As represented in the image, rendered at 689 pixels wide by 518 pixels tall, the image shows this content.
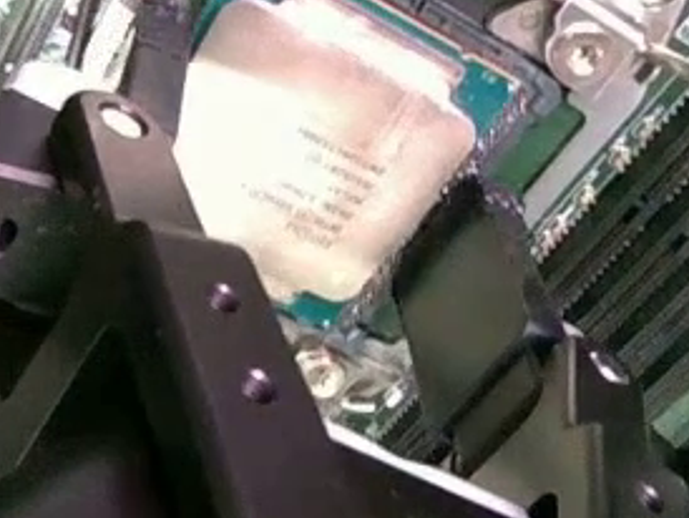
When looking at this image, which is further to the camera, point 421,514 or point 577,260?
point 577,260

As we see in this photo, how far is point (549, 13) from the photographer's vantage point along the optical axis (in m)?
0.144

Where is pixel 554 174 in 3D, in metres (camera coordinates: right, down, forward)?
(0.032, -0.013, 0.160)

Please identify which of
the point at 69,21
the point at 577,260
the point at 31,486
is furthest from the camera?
the point at 577,260

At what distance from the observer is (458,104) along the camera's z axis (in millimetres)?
146

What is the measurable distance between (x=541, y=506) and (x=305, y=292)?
0.221 feet

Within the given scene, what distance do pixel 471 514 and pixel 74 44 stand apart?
0.296 feet

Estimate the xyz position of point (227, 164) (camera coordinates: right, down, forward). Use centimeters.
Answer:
(-1.7, -1.4, 14.3)

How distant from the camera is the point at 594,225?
16.6cm

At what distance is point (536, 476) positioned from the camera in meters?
0.105

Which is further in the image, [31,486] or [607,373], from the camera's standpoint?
[607,373]

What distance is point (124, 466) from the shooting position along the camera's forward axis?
2.86 inches

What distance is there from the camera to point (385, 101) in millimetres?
141

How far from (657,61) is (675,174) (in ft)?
0.071

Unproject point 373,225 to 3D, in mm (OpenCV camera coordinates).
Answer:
(4, -5, 151)

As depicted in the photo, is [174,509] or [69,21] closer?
[174,509]

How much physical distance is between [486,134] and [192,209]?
6.4cm

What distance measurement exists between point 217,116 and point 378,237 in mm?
31

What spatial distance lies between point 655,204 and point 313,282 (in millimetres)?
56

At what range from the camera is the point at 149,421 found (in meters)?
0.077

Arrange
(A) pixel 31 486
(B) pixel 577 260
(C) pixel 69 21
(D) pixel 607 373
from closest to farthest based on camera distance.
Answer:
1. (A) pixel 31 486
2. (D) pixel 607 373
3. (C) pixel 69 21
4. (B) pixel 577 260

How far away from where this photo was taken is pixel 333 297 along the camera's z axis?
16.1 centimetres

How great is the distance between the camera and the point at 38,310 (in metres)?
0.107
